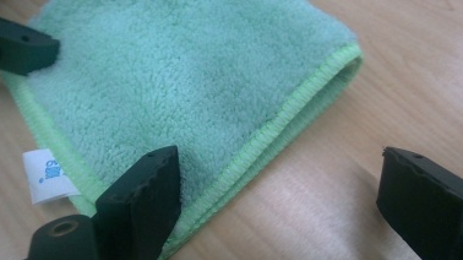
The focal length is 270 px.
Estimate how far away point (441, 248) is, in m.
0.06
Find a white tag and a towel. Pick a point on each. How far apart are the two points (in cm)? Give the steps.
White tag: pixel (50, 184), depth ≈ 10.2 cm
Towel: pixel (207, 76), depth ≈ 9.6 cm
Gap in the image plane ≈ 7.4 cm
Depth gap = 10.2 - 9.6 = 0.6 cm
Straight-line distance = √(gap in the image plane² + depth gap²) = √(7.4² + 0.6²) = 7.4 cm
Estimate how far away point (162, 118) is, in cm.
9.5
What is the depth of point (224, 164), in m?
0.09
